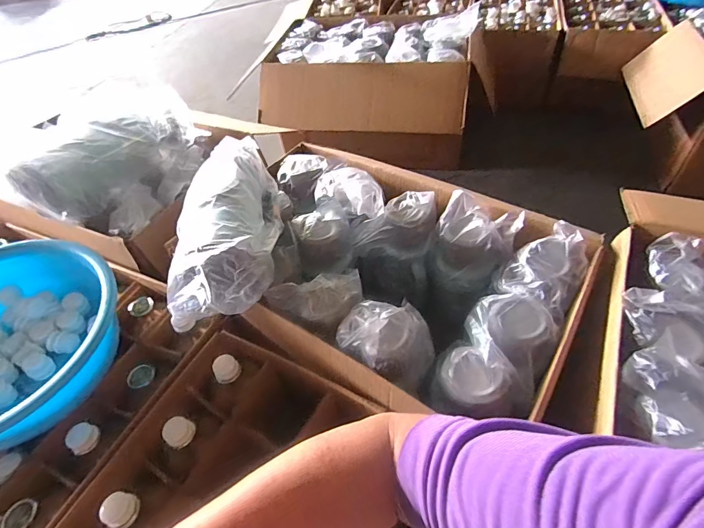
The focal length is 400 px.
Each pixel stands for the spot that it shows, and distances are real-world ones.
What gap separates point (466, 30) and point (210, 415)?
1423mm

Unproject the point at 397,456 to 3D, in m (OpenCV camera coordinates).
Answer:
(0.031, 0.130, 0.270)

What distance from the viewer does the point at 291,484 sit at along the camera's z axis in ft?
0.802

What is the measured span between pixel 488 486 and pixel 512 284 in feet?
1.670

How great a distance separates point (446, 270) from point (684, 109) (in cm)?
99.6

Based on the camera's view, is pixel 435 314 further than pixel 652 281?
Yes

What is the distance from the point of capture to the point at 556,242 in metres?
0.711

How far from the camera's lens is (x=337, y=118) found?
1.374m

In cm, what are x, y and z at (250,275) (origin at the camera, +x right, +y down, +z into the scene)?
(-15.7, 1.9, 61.8)

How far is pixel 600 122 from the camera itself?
159.8cm

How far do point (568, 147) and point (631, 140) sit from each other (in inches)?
11.98

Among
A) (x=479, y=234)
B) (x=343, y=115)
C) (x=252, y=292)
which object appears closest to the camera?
(x=252, y=292)

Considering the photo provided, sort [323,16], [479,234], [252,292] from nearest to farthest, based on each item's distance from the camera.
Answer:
[252,292] → [479,234] → [323,16]

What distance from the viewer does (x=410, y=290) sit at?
892 millimetres

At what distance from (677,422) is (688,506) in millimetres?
431

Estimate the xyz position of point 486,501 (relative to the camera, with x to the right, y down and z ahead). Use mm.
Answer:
(72, 127, 214)

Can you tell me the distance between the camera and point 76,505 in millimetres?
561

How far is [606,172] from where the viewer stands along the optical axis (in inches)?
63.86

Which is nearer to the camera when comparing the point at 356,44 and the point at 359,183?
the point at 359,183

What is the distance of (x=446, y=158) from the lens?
1.458 meters

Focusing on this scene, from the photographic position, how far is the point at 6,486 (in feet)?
1.966

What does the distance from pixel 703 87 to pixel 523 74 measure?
2.336 feet
